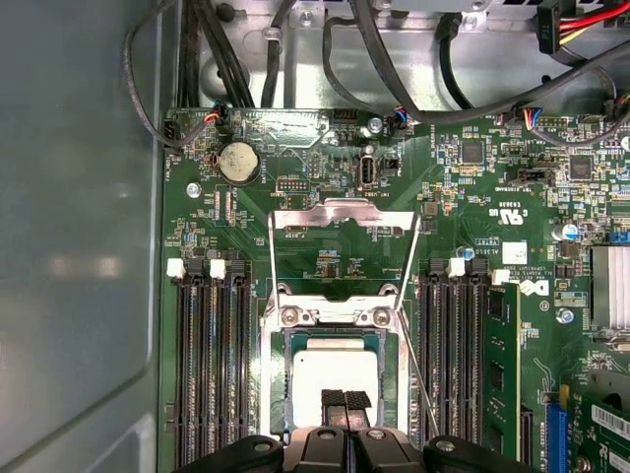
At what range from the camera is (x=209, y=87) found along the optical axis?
222mm

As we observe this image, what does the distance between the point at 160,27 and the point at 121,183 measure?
92 millimetres

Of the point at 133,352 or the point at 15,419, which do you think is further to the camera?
the point at 133,352

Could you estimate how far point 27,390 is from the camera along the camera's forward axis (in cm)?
11.1

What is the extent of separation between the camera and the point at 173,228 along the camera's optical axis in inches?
7.99

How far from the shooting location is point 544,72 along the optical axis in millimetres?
221

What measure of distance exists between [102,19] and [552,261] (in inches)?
9.23

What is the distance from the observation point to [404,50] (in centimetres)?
22.1

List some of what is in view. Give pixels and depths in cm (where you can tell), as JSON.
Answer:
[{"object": "cpu cover", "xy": [340, 209]}, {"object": "grey case wall", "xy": [79, 246], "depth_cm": 13.5}]

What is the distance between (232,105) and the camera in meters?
0.218

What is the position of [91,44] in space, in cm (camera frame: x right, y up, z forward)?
(-8.1, 7.1, 13.9)

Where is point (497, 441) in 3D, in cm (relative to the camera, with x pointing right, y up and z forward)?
(8.6, -9.5, 18.2)

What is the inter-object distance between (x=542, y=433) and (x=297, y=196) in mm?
178

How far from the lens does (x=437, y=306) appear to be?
200 mm

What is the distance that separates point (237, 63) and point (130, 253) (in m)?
0.120

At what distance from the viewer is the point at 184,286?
0.640 ft

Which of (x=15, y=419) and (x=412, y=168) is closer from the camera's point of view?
(x=15, y=419)

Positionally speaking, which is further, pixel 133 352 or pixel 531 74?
pixel 531 74
